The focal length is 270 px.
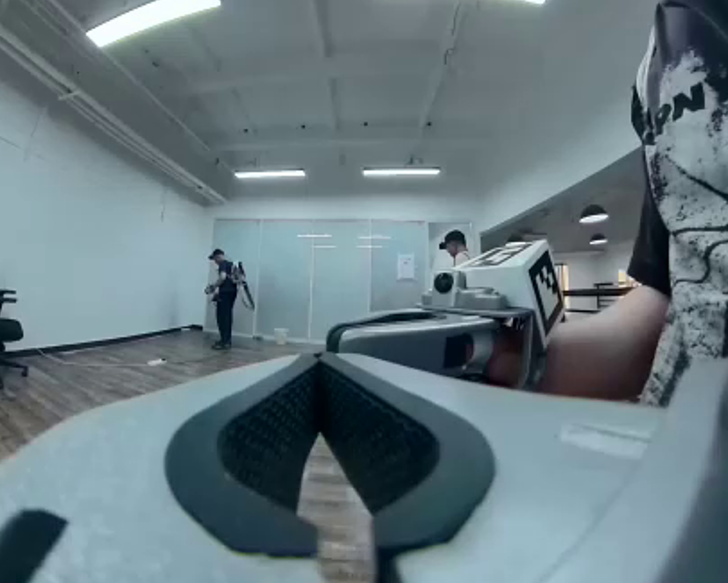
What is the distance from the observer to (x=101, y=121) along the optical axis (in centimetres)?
167.5

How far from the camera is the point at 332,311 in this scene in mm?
4979

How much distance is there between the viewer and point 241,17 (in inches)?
63.39

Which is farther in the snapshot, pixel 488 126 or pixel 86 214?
pixel 488 126

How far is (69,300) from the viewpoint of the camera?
2050 mm

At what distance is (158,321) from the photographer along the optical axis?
3786mm

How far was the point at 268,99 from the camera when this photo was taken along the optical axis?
9.859 ft

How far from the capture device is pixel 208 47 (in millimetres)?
1896

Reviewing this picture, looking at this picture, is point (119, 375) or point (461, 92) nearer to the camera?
point (119, 375)

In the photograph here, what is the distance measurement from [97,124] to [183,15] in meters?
1.92

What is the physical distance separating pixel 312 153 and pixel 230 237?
7.733ft

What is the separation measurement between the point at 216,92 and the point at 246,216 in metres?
2.55

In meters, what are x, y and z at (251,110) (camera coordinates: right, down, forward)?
(-1.625, -2.676, 3.185)

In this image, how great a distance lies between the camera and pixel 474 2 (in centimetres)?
166.2

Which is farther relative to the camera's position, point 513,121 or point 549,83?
point 513,121

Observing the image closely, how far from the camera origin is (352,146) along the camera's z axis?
4.31 metres

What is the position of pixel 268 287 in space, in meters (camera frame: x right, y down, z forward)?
(-1.784, -0.026, 4.906)

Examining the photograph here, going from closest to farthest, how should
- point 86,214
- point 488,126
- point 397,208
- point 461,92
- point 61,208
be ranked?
point 61,208
point 86,214
point 461,92
point 488,126
point 397,208

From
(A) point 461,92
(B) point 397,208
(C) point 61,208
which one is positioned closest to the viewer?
(C) point 61,208

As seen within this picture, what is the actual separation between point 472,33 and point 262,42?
2.37 meters

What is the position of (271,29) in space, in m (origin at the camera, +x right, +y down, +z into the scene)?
(-0.868, -2.689, 1.850)

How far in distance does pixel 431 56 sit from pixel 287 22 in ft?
5.65

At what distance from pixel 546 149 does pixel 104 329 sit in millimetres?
6100
